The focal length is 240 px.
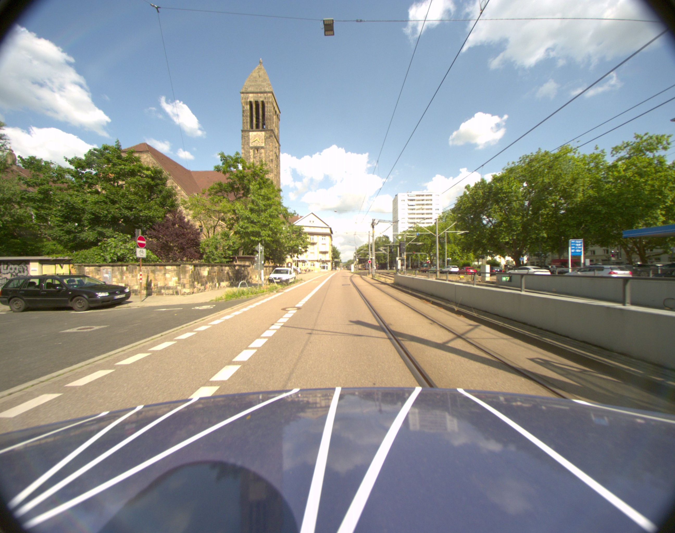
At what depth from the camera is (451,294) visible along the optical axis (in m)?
8.82

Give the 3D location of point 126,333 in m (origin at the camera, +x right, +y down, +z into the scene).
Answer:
(-5.92, 1.78, 6.60)

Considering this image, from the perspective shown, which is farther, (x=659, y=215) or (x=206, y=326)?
(x=659, y=215)

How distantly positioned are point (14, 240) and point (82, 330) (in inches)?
1035

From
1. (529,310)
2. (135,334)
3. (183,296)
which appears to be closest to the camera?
(529,310)

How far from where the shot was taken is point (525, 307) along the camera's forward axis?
5250 mm

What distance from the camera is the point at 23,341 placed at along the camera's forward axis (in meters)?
6.05

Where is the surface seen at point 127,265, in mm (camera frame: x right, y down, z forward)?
(-13522, -264, 15156)

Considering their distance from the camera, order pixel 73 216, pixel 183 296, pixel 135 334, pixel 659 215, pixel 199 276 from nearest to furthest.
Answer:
1. pixel 135 334
2. pixel 183 296
3. pixel 199 276
4. pixel 73 216
5. pixel 659 215

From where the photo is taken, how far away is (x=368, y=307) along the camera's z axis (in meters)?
9.72

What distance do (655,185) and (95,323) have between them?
65.3 meters

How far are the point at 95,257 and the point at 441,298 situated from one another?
19.1 metres

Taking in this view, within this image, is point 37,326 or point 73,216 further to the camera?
point 73,216

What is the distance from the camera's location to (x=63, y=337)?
637 centimetres

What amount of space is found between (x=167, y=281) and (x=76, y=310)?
4039mm

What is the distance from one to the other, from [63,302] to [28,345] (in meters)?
5.06

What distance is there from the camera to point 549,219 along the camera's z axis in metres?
49.5

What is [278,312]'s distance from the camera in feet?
30.0

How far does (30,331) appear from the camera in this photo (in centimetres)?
703

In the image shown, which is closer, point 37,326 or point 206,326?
point 206,326

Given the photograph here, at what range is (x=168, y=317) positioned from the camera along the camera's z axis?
28.8 ft

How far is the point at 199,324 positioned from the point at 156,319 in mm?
2399

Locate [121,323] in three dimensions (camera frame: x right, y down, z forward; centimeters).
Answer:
(-724, 181, 790)
